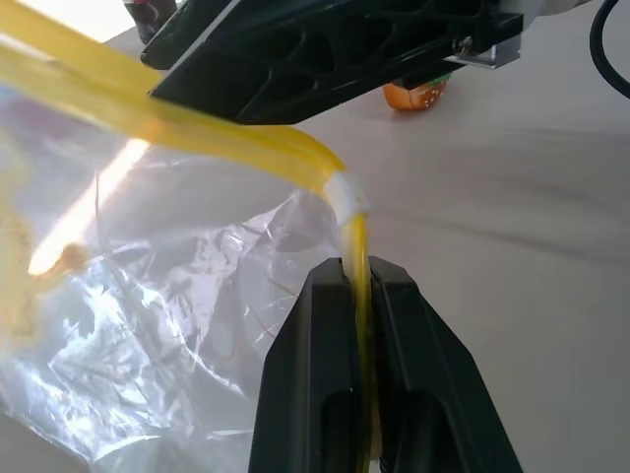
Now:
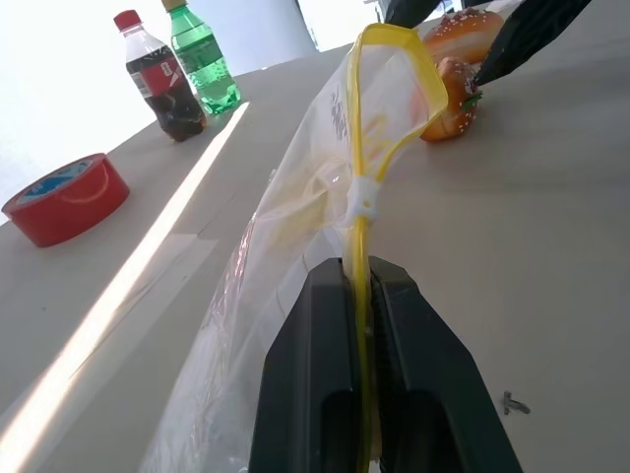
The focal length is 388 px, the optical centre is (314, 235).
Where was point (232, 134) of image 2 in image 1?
hidden
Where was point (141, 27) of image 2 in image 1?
out of view
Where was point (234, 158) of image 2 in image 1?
hidden
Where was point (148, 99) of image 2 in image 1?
[128, 6]
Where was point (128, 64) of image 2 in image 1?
out of view
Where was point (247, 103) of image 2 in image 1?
hidden
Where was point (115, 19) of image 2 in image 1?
out of view
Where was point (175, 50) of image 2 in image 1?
out of view
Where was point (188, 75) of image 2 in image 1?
out of view
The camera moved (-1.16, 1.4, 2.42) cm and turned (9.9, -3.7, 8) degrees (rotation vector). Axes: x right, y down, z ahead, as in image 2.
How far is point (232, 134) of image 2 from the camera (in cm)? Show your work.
Same point in image 1: hidden, so can't triangulate
Estimated depth: about 47.5 cm
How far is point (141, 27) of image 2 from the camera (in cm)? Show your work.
Same point in image 1: out of view, so can't triangulate
Estimated depth: about 46.4 cm
